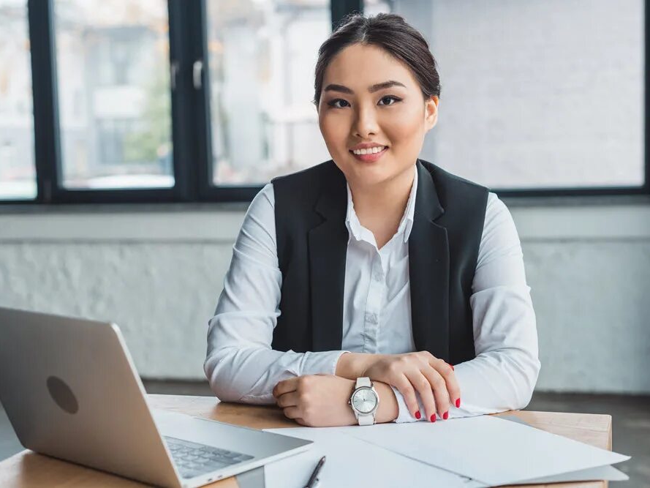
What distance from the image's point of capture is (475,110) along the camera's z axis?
3.82m

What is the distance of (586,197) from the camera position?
3692 millimetres

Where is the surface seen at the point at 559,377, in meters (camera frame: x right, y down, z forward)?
(1.07, 0.60, 3.73)

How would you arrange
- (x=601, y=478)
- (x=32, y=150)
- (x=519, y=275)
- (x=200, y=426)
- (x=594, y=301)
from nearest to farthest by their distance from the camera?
(x=601, y=478) → (x=200, y=426) → (x=519, y=275) → (x=594, y=301) → (x=32, y=150)

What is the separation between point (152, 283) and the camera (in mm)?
4177

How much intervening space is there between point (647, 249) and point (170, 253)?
2246mm

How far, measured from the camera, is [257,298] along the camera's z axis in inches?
61.9

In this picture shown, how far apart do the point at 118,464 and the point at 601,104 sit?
323cm

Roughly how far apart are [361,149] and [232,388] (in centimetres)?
49

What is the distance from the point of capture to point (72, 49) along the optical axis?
169 inches

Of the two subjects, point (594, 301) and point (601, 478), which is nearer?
point (601, 478)

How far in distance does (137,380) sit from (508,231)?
0.96m

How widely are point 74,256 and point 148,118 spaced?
0.80 m

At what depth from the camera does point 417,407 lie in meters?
1.19

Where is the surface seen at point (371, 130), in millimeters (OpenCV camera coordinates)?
(84, -203, 1476)

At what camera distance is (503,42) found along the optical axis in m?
3.76

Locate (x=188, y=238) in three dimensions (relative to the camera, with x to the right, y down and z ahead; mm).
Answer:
(-673, -29, 4075)

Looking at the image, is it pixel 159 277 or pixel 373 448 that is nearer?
pixel 373 448

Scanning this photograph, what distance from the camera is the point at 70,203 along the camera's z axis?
4322mm

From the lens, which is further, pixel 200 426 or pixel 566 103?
pixel 566 103

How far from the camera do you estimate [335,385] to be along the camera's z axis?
1.20 m

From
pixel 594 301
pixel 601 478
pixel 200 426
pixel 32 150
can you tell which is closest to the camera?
pixel 601 478

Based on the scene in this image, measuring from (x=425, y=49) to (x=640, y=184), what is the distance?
7.92 feet
